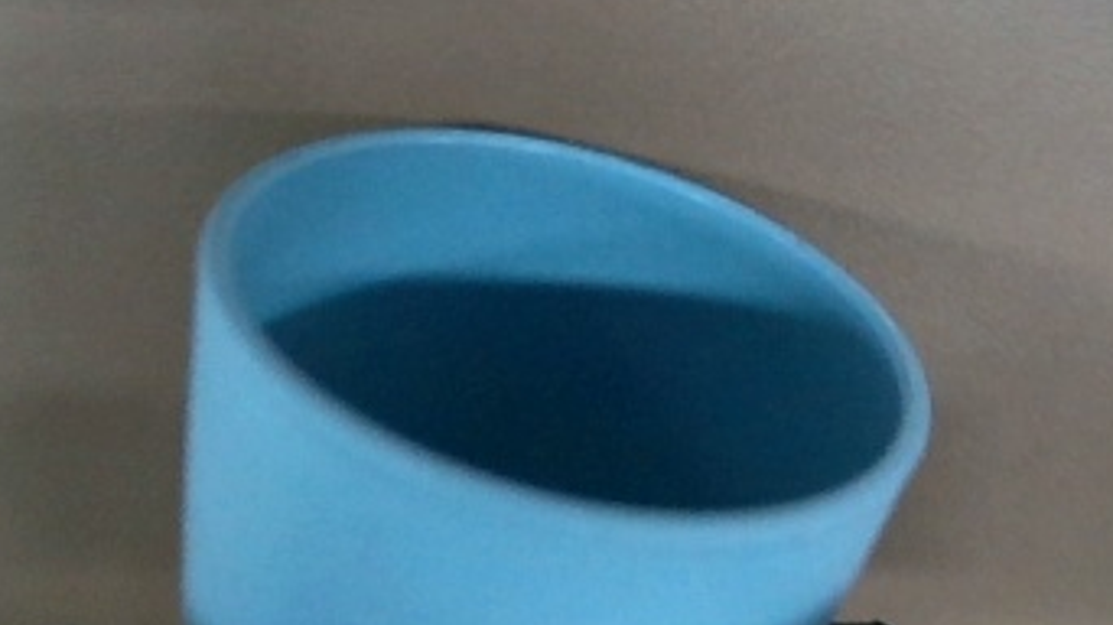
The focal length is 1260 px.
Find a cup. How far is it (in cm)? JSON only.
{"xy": [558, 437], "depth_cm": 16.7}
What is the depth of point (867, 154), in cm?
15.2
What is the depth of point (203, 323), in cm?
12.5
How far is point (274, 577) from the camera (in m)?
0.118
